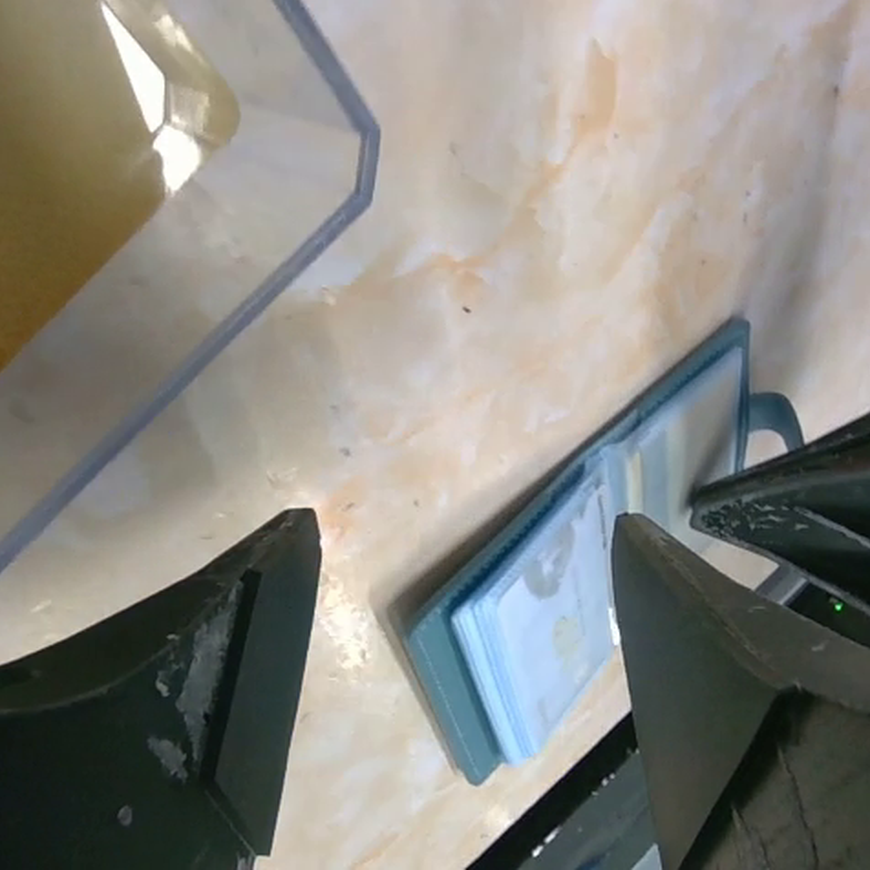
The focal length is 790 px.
<question>To move the holder at (567, 605) toward the middle of the image, do I slide it right or left?</question>
<answer>left</answer>
<question>From the middle of the image, which direction, right or left, should a sideways sweep go so that it meets the holder at (567, 605) on its way to the border?</question>
<answer>right</answer>
